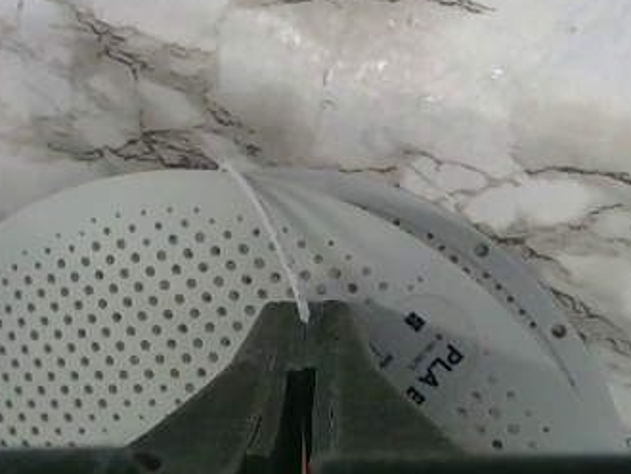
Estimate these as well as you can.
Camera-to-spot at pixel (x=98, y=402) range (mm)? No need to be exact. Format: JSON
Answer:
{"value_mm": 173}
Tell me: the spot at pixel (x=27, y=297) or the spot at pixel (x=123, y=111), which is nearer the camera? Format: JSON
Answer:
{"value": "spot at pixel (x=27, y=297)"}
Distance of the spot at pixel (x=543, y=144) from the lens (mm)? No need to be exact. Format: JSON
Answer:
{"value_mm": 201}
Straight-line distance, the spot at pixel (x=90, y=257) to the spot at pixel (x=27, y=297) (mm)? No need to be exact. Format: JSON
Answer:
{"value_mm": 21}
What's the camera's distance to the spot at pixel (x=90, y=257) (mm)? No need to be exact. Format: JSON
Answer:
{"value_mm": 169}
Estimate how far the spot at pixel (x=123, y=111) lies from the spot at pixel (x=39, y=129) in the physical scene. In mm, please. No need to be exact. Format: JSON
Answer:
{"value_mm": 32}
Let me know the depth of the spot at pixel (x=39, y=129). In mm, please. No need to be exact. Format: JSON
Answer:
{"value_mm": 251}
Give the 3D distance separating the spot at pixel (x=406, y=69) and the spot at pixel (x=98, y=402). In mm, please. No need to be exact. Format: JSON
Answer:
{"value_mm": 119}
